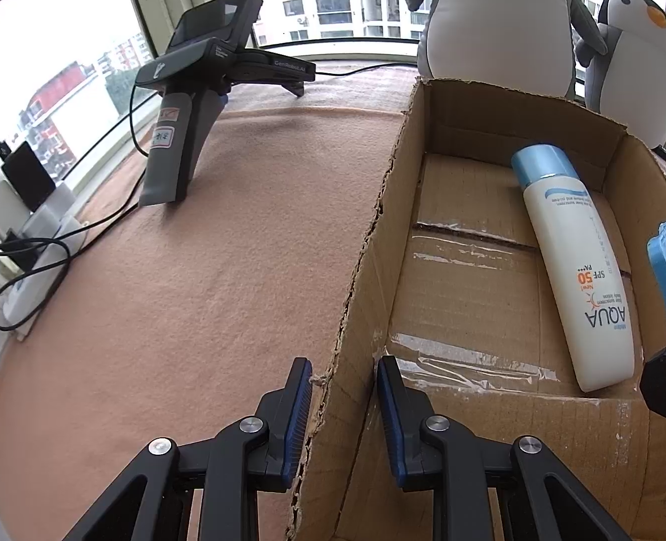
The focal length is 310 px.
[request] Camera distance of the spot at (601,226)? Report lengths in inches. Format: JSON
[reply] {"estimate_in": 4.6}
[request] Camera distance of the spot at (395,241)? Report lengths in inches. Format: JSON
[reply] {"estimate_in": 5.2}
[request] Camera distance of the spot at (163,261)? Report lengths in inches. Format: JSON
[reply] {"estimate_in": 7.5}
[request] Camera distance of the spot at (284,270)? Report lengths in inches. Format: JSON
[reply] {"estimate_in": 6.7}
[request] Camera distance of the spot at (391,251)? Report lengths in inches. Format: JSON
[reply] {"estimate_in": 5.0}
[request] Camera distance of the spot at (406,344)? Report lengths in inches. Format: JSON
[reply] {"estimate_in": 5.3}
